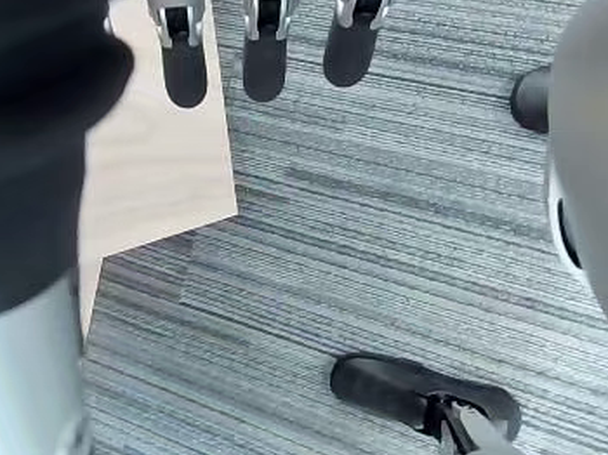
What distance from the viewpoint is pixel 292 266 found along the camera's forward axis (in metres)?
0.631

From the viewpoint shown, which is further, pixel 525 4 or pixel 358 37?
pixel 525 4

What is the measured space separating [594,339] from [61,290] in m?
0.623

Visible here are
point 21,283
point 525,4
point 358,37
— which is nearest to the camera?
point 21,283

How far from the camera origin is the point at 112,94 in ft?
0.190

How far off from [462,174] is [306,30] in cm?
23.0

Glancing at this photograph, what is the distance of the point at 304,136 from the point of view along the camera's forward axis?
61.0 cm

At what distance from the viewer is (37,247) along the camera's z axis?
0.184 feet

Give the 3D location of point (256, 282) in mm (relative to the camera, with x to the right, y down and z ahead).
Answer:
(-59, 66, 640)

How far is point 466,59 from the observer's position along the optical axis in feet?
1.884

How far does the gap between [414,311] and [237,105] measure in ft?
1.015

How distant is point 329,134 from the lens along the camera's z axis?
1.985 feet

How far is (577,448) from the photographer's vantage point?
1.985ft

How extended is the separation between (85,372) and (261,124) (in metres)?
0.418

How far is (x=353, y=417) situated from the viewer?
639 millimetres

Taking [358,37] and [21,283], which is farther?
[358,37]

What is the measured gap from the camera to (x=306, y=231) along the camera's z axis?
0.623 meters

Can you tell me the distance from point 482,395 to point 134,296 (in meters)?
0.420

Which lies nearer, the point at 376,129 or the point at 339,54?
the point at 339,54

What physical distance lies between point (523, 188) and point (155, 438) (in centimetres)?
53.8

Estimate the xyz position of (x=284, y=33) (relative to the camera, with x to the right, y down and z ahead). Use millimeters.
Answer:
(-6, -61, 165)

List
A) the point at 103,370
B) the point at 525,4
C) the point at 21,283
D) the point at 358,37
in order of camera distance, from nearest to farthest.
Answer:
the point at 21,283 → the point at 358,37 → the point at 525,4 → the point at 103,370

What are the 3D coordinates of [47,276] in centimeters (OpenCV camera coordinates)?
(-3.0, 0.6, 5.9)
